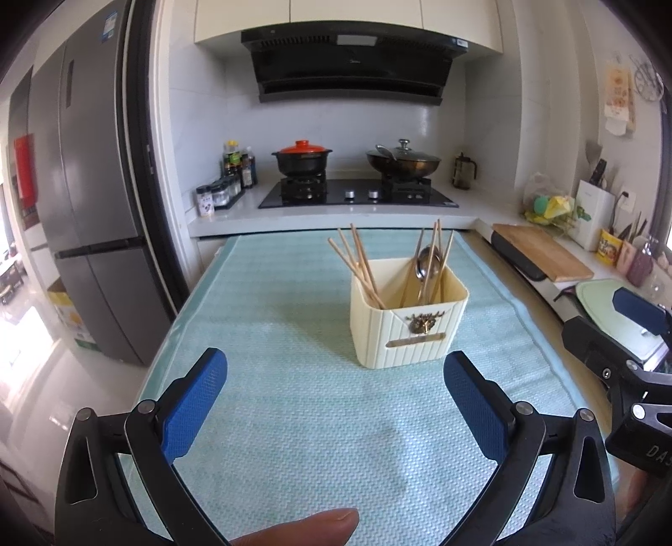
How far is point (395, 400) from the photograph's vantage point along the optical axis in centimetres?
33.4

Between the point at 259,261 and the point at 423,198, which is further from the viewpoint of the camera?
the point at 423,198

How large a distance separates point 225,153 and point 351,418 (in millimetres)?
1236

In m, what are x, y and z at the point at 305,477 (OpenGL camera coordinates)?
(-0.034, -0.239, -0.244)

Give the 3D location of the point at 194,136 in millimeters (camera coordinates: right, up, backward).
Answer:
(-527, 536, -774)

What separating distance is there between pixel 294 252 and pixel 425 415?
1.756 ft

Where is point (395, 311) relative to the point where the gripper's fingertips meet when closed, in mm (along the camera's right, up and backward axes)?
(77, -8, -189)

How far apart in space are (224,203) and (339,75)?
74.6 centimetres

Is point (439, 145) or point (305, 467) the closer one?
point (305, 467)

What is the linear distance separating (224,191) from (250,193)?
19.5cm

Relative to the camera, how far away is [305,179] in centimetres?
98.8

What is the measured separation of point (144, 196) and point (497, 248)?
44.78 inches

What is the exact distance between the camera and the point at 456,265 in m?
0.65

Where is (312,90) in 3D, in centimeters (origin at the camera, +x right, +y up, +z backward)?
(-9.7, 85.3, -95.7)

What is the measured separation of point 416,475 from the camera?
237mm

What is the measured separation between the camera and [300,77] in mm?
881

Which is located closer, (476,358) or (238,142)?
(476,358)

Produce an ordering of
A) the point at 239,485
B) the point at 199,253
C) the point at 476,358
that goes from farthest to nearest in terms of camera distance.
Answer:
the point at 199,253 → the point at 476,358 → the point at 239,485

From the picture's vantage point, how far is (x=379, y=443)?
27.9 cm

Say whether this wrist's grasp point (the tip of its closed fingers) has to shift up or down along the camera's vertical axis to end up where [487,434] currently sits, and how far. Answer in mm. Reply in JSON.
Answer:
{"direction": "down", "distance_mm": 18}

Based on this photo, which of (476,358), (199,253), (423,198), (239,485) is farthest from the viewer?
(423,198)

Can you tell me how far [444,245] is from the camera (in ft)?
2.42

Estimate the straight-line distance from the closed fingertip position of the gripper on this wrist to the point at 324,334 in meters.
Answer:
0.33

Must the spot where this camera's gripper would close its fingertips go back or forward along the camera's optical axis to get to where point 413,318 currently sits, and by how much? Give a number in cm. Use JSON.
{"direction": "forward", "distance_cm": 19.7}

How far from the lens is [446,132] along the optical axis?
1.14 m

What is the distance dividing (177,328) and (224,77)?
1218mm

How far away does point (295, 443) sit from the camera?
284 millimetres
